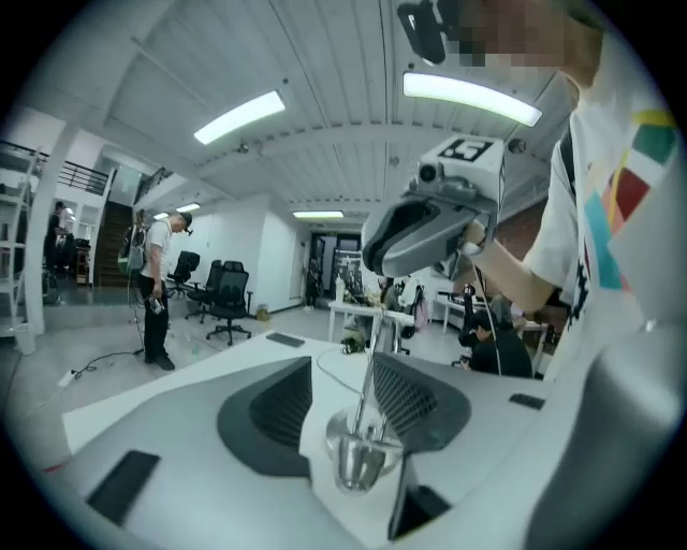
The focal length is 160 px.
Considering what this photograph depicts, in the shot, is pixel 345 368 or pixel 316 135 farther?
pixel 316 135

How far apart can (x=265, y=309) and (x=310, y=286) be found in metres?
1.766

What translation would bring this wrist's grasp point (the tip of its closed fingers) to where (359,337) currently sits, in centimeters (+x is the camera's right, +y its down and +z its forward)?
(23.2, 96.5, 239.4)

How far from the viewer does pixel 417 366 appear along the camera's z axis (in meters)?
0.083

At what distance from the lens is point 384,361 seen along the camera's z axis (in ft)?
0.329

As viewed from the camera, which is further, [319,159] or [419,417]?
[319,159]

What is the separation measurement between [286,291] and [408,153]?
3.927 m

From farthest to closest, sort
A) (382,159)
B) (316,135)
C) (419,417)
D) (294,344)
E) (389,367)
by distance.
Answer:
(382,159), (316,135), (294,344), (389,367), (419,417)

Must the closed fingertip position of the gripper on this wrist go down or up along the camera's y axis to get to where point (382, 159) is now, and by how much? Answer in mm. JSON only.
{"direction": "up", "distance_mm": 1780}

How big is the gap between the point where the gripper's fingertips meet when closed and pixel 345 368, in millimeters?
419

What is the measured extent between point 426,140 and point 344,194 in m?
2.161

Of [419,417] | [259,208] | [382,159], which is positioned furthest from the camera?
[259,208]

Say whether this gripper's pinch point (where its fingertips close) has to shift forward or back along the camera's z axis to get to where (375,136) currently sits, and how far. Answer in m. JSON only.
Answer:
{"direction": "forward", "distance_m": 1.408}

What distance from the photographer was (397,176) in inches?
97.21

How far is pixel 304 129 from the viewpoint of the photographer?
1.608 meters

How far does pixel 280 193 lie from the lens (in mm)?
3352

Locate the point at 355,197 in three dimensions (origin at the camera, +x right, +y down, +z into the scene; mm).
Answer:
(259, -1718, 3387)

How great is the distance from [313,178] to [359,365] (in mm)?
3181

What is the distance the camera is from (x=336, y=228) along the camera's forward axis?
15.550 ft

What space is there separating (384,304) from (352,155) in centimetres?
216.0

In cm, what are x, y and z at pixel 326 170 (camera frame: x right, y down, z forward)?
(-29.6, -179.3, 249.9)

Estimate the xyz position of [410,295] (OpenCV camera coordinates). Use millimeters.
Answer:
(880, 283, 2052)

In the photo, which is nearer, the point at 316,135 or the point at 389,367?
the point at 389,367

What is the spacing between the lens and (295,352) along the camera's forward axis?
52.0 centimetres

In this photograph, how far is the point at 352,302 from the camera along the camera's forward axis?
1.969 meters

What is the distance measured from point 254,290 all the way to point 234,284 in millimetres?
830

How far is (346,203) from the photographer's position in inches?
140.86
